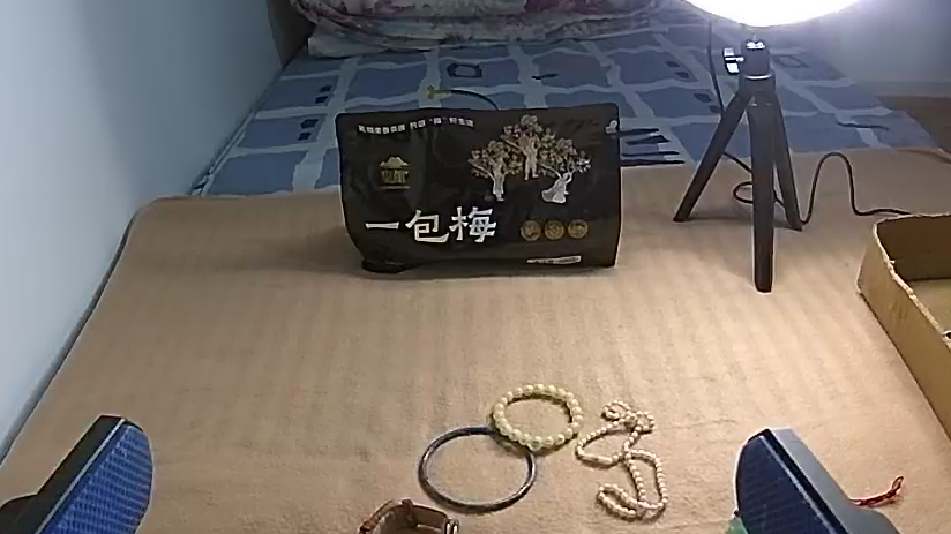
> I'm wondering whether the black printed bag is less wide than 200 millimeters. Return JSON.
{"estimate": true}
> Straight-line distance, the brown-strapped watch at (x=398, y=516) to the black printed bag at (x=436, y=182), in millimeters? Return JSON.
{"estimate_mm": 296}
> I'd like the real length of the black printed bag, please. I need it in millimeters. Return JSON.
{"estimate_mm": 235}
